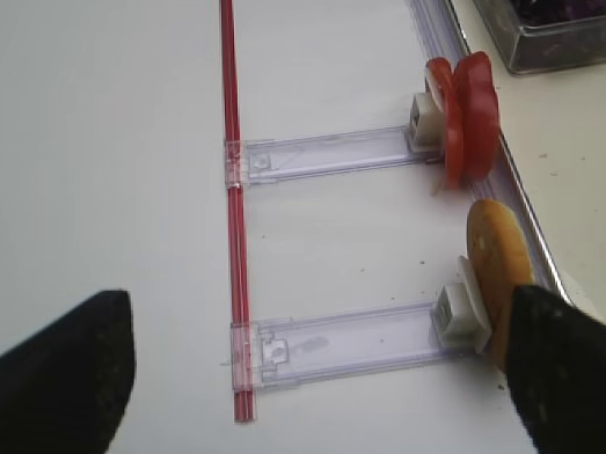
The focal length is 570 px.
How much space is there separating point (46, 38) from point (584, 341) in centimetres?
51.1

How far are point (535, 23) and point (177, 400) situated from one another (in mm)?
358

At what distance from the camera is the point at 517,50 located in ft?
1.338

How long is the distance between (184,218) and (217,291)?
60 millimetres

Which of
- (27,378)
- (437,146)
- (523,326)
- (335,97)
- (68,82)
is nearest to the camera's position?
(27,378)

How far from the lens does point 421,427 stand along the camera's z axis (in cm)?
31.1

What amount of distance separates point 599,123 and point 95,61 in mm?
395

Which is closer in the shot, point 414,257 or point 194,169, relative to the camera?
point 414,257

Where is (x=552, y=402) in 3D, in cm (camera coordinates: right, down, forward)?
(4.4, 3.1, 10.2)

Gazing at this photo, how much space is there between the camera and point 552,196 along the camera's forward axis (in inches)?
14.70

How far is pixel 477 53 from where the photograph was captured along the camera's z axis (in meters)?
0.362

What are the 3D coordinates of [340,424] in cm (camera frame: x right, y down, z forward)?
(2.0, 10.7, 31.5)

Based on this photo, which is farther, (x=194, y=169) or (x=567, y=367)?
(x=194, y=169)

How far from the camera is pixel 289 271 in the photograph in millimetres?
362

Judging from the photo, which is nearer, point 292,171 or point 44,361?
point 44,361

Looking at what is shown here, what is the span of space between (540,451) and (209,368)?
25.1cm

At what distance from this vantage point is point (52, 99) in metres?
0.452

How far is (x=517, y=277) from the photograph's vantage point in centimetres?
25.1

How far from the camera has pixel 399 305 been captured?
1.134 ft

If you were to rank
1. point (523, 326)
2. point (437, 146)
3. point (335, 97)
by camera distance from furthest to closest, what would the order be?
point (335, 97) → point (437, 146) → point (523, 326)

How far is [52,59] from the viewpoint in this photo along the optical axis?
1.560 feet

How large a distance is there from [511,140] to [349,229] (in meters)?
0.136

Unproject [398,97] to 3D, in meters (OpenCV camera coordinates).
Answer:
(0.073, -0.099, 0.427)
